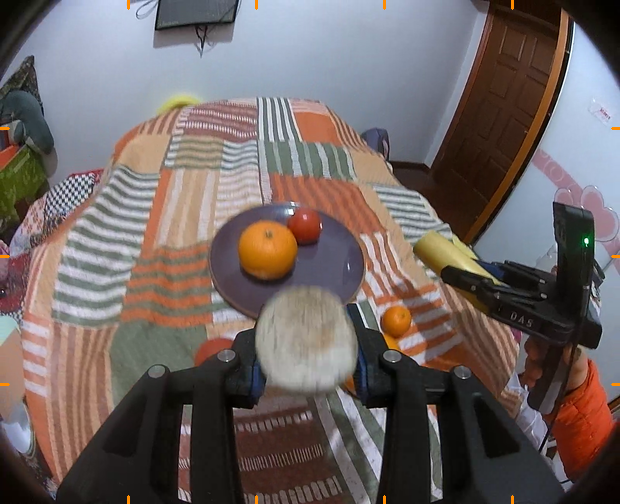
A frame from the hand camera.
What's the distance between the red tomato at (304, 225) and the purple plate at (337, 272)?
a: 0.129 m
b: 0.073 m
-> b
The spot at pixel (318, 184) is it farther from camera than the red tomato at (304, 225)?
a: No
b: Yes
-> b
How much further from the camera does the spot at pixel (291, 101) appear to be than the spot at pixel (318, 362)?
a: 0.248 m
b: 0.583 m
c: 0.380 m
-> b
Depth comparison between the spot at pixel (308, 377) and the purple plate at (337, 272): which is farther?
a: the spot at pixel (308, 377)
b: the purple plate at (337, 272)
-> b
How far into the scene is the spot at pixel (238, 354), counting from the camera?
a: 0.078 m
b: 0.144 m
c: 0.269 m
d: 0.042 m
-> a
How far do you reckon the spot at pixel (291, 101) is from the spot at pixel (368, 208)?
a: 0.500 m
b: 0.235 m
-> a
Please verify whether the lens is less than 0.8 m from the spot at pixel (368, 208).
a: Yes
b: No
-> a
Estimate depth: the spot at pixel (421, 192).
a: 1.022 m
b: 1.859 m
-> b
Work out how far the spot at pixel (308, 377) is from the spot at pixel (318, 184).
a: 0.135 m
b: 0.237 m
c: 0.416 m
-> c
